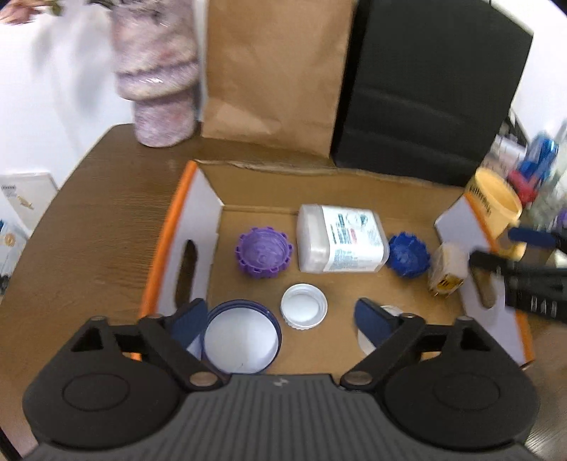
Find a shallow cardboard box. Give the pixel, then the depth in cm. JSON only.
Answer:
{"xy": [209, 202], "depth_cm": 26.7}

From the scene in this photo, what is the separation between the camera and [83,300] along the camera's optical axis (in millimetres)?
214

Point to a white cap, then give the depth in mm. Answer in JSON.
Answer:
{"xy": [304, 311], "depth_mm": 223}

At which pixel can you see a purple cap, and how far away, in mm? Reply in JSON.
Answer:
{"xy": [264, 252], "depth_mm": 249}

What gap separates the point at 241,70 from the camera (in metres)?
0.326

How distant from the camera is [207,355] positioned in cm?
20.1

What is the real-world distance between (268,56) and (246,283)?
29.8cm

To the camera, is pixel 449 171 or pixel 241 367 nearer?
pixel 241 367

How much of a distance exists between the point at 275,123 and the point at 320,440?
39.0 cm

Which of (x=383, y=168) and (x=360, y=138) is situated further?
(x=383, y=168)

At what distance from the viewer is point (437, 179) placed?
38.3 centimetres

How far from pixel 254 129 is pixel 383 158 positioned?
0.657ft

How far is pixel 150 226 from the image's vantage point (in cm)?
28.1

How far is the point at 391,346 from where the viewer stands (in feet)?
0.243

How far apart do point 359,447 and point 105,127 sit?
64.7 centimetres

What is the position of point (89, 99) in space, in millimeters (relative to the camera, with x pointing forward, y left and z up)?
(394, 411, 293)

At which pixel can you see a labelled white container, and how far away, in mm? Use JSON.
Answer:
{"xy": [340, 238], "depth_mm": 239}

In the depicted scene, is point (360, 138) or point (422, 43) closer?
point (422, 43)

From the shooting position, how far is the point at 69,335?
0.617 ft

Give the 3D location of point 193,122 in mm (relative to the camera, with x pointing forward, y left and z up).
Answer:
(391, 146, 188)

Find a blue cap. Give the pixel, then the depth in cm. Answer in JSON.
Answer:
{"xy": [408, 254], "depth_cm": 26.5}

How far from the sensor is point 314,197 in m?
0.286

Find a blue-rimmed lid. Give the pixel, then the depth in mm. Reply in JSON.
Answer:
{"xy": [241, 340], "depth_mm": 211}
